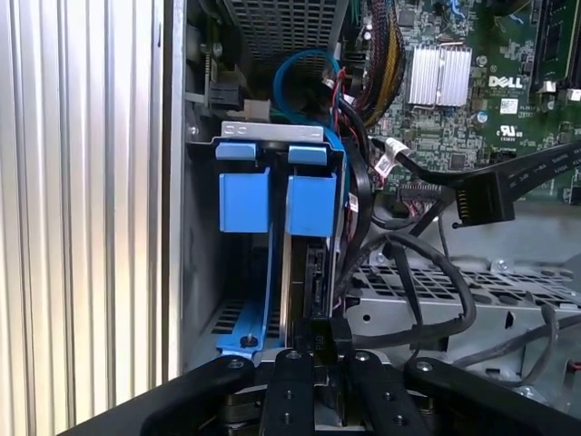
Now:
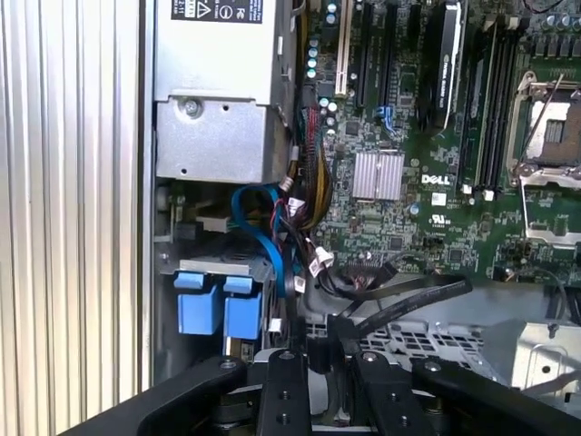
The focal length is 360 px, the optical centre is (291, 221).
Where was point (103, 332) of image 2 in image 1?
[94, 288]
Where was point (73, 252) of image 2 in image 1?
[55, 188]
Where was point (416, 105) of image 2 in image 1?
out of view
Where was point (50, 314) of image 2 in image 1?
[26, 268]
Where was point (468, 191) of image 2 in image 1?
[552, 88]
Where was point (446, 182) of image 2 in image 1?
[518, 84]
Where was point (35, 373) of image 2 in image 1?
[8, 343]
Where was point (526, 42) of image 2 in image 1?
out of view
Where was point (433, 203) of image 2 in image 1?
[502, 111]
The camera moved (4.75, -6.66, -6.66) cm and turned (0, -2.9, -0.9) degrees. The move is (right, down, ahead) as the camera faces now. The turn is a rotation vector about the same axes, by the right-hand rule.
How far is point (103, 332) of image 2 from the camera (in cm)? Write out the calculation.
Same point in image 1: (94, 288)
Lens distortion: small
With the camera's turn undone = (94, 288) rotated by (0, 2.9, 0.9) degrees = (116, 283)
Shift in y = 283 - 332 = -49 px
Pixels from centre = 283 - 221 = 62 px
Depth = (focal length * move down - pixels from centre * move ahead) / shift = (360 * (-6.66) - 62 * (-6.66)) / (-49) = (-2397.6 - (-412.92)) / (-49) = -1984.68 / (-49) = 40.5 cm
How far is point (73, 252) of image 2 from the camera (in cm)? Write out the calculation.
Same point in image 1: (55, 188)
Lens distortion: small
With the camera's turn undone = (55, 188) rotated by (0, 2.9, 0.9) degrees = (81, 186)
Shift in y = 186 - 252 = -66 px
Pixels from centre = 186 - 221 = -35 px
Depth = (focal length * move down - pixels from centre * move ahead) / shift = (360 * (-6.66) - (-35) * (-6.66)) / (-66) = (-2397.6 - 233.1) / (-66) = -2630.7 / (-66) = 39.9 cm
